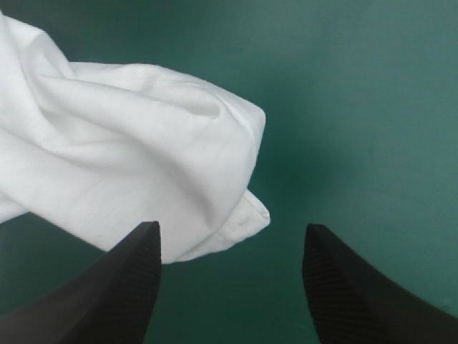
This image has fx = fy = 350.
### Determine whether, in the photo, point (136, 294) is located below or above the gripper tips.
Below.

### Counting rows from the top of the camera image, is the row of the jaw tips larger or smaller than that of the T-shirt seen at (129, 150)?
Larger.

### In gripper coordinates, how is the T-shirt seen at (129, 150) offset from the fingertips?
Left by 47 millimetres, up by 18 millimetres, forward by 49 millimetres.

